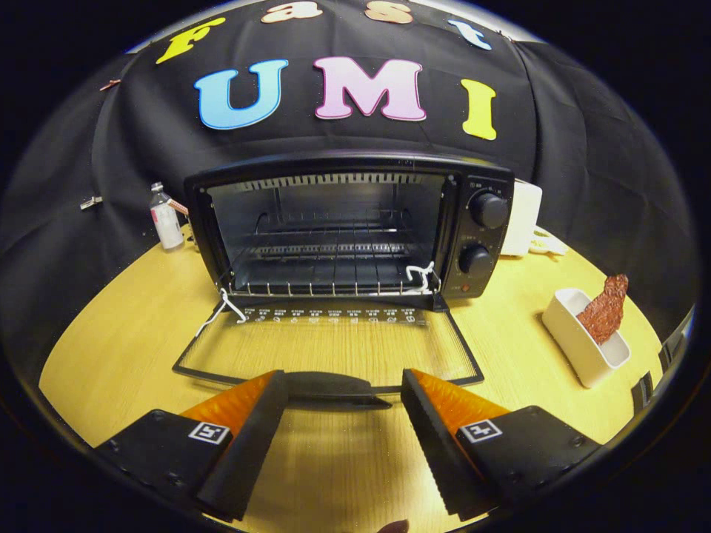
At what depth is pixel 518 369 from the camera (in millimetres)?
178

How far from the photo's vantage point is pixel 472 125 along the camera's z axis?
668 millimetres

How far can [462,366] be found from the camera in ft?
0.628

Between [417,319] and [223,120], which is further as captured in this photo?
[223,120]

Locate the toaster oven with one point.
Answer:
[350, 226]

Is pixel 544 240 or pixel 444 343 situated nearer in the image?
pixel 444 343

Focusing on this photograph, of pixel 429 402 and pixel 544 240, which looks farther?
pixel 544 240

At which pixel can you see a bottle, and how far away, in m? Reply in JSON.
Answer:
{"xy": [166, 216], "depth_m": 0.412}

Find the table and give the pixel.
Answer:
(127, 356)

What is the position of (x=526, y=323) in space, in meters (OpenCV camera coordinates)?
(0.212, 0.076, 0.235)

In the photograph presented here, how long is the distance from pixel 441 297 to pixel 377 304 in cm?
7.5

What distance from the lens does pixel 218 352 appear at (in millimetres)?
214

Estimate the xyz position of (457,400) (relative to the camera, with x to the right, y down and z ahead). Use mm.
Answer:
(52, 74, 95)

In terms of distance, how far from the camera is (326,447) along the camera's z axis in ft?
0.417

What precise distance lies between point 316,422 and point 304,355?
0.081 m

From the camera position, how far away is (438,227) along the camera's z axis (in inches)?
8.72

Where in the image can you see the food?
[604,308]

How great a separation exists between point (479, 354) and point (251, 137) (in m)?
0.818

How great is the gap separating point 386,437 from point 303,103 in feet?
2.843

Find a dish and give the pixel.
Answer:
(576, 337)

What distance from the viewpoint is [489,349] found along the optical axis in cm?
20.9

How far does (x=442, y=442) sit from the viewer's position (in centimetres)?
6.3
